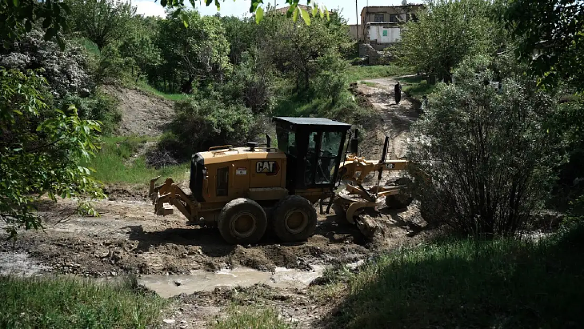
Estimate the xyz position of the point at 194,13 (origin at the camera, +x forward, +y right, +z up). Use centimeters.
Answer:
(3183, -582, 897)

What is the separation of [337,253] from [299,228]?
1082 millimetres

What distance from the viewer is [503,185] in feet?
28.9

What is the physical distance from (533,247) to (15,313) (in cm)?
645

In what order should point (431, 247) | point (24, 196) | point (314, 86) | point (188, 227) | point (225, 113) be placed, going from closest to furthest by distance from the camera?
point (24, 196)
point (431, 247)
point (188, 227)
point (225, 113)
point (314, 86)

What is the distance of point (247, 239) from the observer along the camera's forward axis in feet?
36.7

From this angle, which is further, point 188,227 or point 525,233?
point 188,227

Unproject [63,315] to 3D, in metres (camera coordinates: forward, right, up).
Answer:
(6.15, -2.63, -1.73)

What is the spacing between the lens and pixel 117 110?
24.4 meters

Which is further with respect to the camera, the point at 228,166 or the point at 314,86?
the point at 314,86

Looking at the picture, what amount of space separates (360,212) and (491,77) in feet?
14.7

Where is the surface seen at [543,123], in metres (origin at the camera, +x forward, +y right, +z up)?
(7.72, 3.64, 0.59)

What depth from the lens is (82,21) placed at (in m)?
31.7

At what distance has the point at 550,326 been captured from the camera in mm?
5039

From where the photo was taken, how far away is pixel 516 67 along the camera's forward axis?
9062 mm

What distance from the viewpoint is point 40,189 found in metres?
5.92

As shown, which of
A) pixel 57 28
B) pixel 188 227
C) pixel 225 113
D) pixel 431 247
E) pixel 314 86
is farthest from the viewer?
pixel 314 86

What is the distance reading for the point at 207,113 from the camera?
68.7 ft

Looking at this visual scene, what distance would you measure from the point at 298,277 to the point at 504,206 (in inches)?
150

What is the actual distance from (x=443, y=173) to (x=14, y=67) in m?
15.5

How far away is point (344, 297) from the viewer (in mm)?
7398

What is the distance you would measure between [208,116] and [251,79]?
14.5 ft

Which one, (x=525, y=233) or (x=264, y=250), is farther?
(x=264, y=250)
